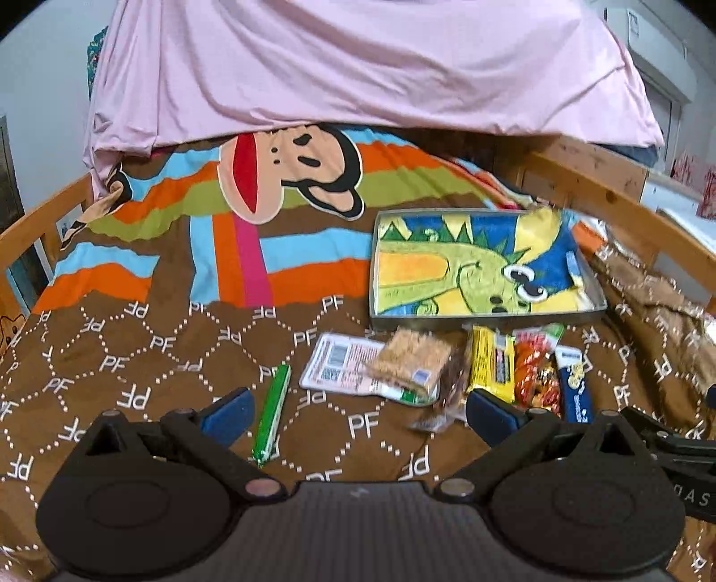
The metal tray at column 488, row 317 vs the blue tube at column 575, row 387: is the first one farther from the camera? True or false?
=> True.
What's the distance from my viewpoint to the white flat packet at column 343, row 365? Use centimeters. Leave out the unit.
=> 39.9
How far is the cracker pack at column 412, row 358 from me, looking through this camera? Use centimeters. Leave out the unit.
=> 37.7
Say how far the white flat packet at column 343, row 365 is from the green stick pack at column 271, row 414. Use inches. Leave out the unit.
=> 4.5
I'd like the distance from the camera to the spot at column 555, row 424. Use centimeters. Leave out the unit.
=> 8.1
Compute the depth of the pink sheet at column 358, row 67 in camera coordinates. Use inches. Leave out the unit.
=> 24.1
